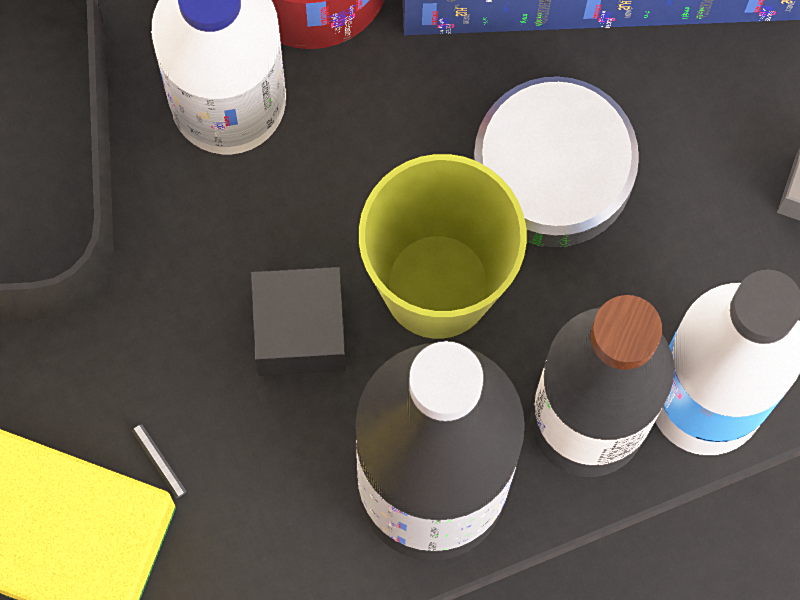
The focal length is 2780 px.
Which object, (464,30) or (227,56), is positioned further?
(464,30)

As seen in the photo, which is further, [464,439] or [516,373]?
[516,373]

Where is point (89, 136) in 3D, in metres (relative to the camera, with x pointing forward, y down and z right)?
(1.468, -0.086, -0.164)

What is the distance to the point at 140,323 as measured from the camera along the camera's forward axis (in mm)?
1450

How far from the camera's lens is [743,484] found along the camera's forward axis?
91.18 inches

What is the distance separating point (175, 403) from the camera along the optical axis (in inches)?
56.74

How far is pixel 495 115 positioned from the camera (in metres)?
1.439

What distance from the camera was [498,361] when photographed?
144.7 centimetres

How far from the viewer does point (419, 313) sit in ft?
4.394

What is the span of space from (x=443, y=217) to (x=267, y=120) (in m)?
0.105

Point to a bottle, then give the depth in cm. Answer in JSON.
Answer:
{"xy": [437, 449], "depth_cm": 120.3}

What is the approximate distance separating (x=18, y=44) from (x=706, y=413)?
423mm

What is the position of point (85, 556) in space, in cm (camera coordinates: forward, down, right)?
(138.5, 12.8, -15.6)

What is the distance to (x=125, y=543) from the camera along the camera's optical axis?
4.548 ft

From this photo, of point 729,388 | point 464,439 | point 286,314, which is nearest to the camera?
point 464,439

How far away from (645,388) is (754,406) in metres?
0.060

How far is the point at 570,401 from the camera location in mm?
1292

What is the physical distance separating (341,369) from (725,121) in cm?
24.4
